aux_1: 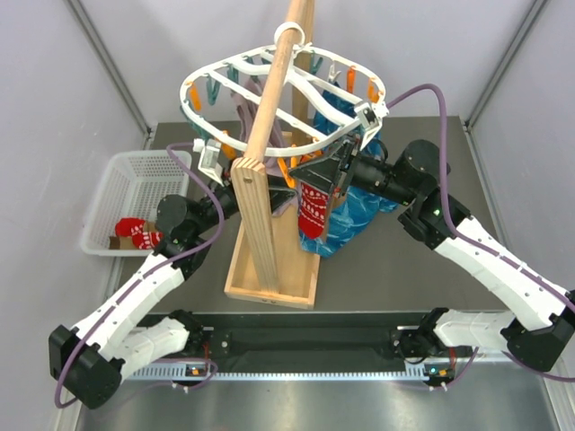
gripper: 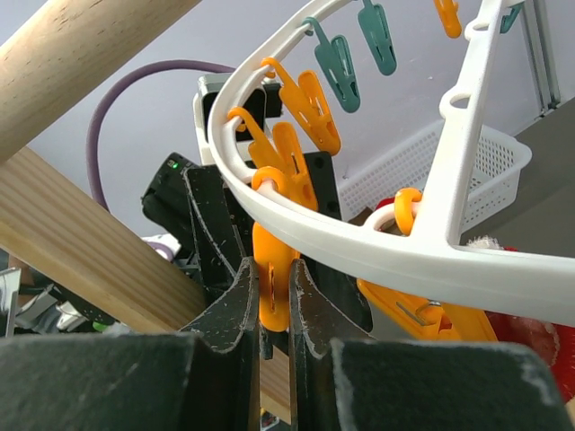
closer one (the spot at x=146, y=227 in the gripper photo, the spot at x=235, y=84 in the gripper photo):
the spot at x=235, y=84 in the gripper photo
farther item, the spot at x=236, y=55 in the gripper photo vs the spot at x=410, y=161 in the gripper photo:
the spot at x=410, y=161 in the gripper photo
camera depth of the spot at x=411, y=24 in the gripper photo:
672 millimetres
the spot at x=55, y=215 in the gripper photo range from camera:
176 millimetres
